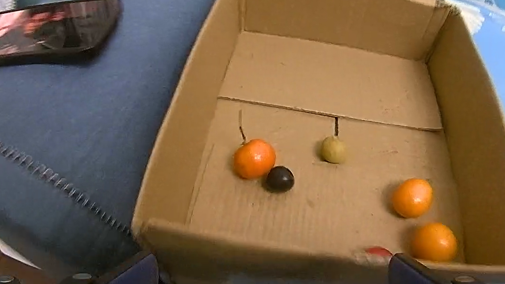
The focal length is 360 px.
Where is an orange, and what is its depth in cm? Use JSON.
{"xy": [411, 198], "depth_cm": 30.0}
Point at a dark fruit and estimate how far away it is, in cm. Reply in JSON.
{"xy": [278, 181], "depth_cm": 31.3}
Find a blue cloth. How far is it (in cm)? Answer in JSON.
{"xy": [85, 125], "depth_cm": 22.6}
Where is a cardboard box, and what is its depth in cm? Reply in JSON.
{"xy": [291, 50], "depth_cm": 43.7}
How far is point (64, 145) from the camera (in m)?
0.212
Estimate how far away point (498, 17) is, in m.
0.579
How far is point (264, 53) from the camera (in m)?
0.429
